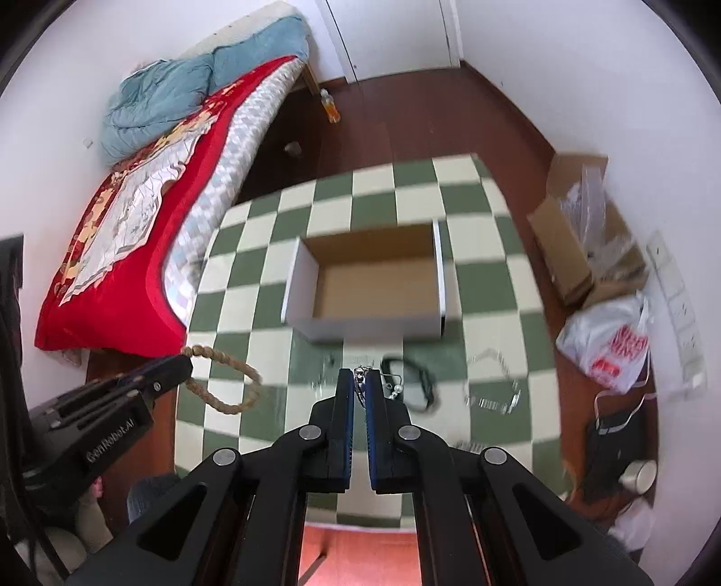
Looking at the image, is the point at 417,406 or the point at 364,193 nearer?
the point at 417,406

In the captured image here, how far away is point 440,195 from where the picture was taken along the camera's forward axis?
423 millimetres

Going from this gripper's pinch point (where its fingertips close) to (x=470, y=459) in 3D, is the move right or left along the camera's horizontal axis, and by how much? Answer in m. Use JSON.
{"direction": "right", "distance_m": 0.032}

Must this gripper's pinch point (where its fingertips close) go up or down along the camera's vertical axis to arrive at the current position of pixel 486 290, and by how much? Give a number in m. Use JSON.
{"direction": "up", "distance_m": 0.057}

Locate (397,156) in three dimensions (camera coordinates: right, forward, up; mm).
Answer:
(184, 1166, 704)

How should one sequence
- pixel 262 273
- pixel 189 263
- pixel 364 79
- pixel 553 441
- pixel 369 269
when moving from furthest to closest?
pixel 364 79, pixel 189 263, pixel 262 273, pixel 369 269, pixel 553 441

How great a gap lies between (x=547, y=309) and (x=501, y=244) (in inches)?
20.85

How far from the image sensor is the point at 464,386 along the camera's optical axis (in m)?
0.300

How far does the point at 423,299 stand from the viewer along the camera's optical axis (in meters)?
0.357

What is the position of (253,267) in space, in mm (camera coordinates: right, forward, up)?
(-187, 467, 70)

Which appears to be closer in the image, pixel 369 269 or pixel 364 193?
pixel 369 269

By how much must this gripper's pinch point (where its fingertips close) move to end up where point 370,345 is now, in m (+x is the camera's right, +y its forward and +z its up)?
(0.014, 0.223, -0.013)

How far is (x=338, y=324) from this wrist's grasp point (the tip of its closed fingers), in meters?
0.185

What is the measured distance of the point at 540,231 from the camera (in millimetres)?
711

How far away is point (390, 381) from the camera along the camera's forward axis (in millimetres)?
326

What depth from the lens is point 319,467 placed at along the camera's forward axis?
70mm

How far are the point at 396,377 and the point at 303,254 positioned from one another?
0.665ft

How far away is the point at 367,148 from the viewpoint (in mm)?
1247

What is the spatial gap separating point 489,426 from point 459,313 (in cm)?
14.7

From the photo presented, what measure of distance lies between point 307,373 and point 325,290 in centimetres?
12.1

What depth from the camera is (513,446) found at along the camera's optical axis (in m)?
0.253

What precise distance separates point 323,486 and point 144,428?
90 millimetres

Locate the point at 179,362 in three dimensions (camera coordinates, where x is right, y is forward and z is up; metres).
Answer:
(-0.122, 0.158, -0.038)

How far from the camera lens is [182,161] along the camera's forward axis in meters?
0.740

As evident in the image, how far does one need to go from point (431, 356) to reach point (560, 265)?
1.988 ft

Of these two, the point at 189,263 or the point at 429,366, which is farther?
the point at 189,263

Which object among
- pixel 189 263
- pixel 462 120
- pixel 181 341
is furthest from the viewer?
pixel 462 120
